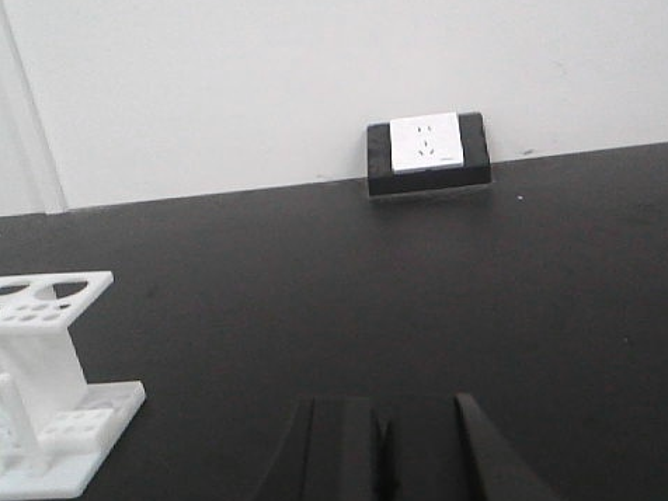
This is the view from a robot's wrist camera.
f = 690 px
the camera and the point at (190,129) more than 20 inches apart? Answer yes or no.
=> yes
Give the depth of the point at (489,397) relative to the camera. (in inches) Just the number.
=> 16.2
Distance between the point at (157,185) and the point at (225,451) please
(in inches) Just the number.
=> 24.1
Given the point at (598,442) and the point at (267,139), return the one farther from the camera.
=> point at (267,139)
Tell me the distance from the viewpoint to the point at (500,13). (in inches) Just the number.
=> 32.7
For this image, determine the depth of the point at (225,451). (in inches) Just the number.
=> 15.9
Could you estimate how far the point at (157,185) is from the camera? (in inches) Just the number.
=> 37.6
